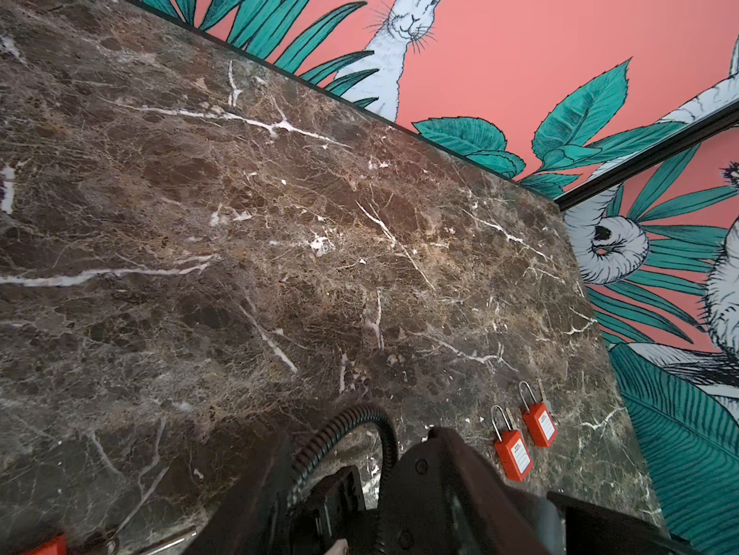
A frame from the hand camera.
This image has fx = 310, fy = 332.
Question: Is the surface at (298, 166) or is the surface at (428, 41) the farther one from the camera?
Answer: surface at (428, 41)

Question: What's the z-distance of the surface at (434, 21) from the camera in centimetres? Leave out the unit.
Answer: 43.7

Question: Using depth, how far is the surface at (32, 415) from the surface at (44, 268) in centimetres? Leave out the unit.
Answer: 10.0

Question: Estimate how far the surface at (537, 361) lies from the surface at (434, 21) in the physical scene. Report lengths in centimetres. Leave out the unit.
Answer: 53.3

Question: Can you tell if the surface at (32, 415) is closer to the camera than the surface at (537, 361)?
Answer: Yes.

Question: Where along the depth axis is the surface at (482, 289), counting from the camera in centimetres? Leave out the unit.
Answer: 53.5

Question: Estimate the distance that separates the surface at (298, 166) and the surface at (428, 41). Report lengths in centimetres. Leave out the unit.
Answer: 27.5

